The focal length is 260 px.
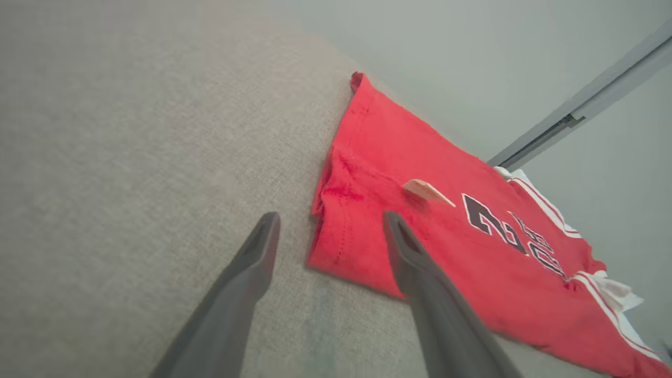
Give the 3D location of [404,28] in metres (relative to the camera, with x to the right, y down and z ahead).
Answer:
(0.149, -0.384, 0.563)

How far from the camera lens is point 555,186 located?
2.156 ft

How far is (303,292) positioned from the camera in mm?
123

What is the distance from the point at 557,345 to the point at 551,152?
609mm

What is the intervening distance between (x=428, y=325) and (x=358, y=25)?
68.0 cm

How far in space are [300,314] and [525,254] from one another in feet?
0.745

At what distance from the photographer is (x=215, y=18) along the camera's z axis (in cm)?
23.5

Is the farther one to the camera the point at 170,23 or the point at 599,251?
the point at 599,251

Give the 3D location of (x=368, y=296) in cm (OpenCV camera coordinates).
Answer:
(1.7, 5.1, 13.8)

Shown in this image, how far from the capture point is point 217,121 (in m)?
0.155

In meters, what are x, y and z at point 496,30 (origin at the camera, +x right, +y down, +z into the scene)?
(0.327, -0.353, 0.516)

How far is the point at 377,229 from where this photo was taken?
150mm

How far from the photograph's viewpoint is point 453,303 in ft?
0.218

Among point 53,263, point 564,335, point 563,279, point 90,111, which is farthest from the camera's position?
point 563,279

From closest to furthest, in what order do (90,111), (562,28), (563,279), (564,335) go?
(90,111)
(564,335)
(563,279)
(562,28)

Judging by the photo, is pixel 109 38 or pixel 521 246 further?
pixel 521 246

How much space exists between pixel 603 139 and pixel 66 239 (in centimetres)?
86.8

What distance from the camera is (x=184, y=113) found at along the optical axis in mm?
148

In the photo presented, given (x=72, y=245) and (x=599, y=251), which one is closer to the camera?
(x=72, y=245)

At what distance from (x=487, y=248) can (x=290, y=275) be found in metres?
0.161

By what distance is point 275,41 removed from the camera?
0.261 meters

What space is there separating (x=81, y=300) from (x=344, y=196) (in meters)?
0.123

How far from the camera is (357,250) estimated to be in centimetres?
13.4
